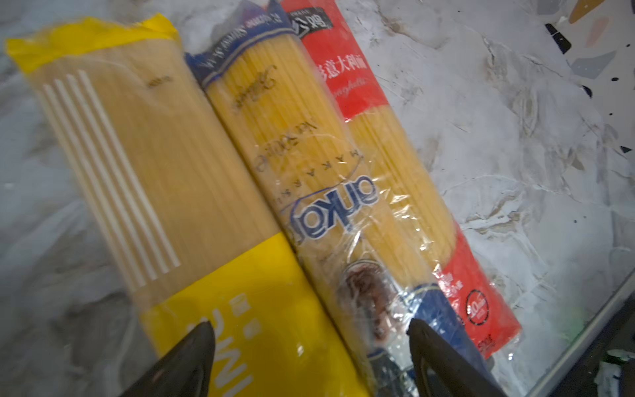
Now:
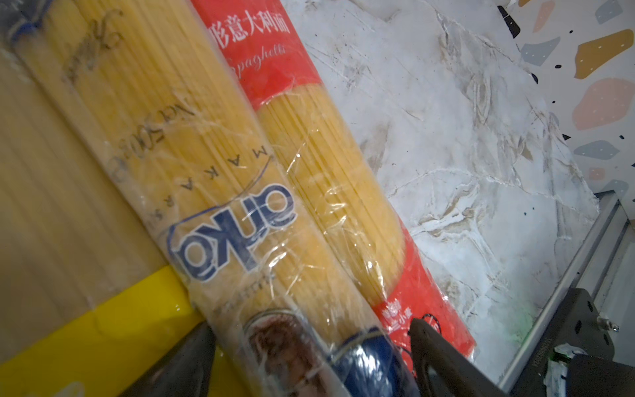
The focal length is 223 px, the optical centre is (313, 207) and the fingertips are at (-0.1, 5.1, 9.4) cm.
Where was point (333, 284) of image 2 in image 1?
[405, 247]
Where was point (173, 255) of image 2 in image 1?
[294, 220]
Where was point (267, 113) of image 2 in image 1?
[351, 127]
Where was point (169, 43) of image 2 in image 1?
[300, 84]
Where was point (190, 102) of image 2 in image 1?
[313, 120]
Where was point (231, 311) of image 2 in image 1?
[334, 259]
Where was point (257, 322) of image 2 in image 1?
[352, 267]
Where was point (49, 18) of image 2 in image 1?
[228, 71]
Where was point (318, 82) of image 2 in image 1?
[387, 103]
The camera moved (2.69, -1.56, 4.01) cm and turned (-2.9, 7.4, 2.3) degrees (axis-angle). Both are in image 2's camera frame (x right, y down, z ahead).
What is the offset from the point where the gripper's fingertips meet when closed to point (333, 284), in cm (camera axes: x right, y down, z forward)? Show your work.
In image 1: (405, 247)
Lens distortion: small
Corrected for the turn = (405, 247) rotated by (2.9, -7.4, -2.3) degrees = (374, 231)
Disparity in y = 231 - 284 = -53 px
Pixels from centre = 231 - 207 = 24 px
Depth = (focal length * move down - pixels from centre * move ahead) / disparity = (223 * (-1.56) - 24 * 4.01) / (-53) = (-347.88 - 96.24) / (-53) = -444.12 / (-53) = 8.4 cm
Right of the camera: about 0.7 cm
Down from the camera: about 2.7 cm
From the fingertips = (right, down, depth) - fingertips = (0.7, 2.7, 8.4) - (-0.1, 5.1, 9.4) = (0.8, -2.4, -1.0) cm
Would closing now pinch that exact spot? no
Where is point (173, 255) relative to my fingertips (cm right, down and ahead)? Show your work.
In image 1: (294, 220)
Lens distortion: small
Corrected for the turn = (294, 220) rotated by (2.9, -7.4, -2.3) degrees = (265, 210)
Disparity in x = 265 - 173 = 92 px
Pixels from centre = 265 - 313 = -48 px
Depth = (focal length * move right - pixels from centre * move ahead) / disparity = (223 * 2.69 - (-48) * 4.01) / 92 = (599.87 - (-192.48)) / 92 = 792.35 / 92 = 8.6 cm
Right of the camera: about -5.4 cm
Down from the camera: about 1.7 cm
From the fingertips = (right, down, depth) - fingertips = (-5.4, 1.7, 8.6) - (-0.1, 5.1, 9.4) = (-5.3, -3.4, -0.8) cm
Would closing now pinch that exact spot? no
